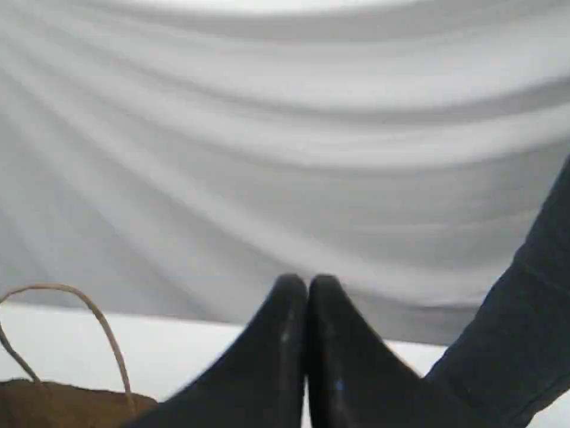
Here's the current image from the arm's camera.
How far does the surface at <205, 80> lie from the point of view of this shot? About 113.1 centimeters.
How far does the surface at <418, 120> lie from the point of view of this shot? About 105.0 centimeters.
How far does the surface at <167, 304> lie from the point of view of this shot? About 151.0 centimeters.
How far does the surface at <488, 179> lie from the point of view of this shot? About 109.2 centimeters.
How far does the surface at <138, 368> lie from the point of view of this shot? About 80.6 centimeters.
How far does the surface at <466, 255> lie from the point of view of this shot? About 121.8 centimeters.
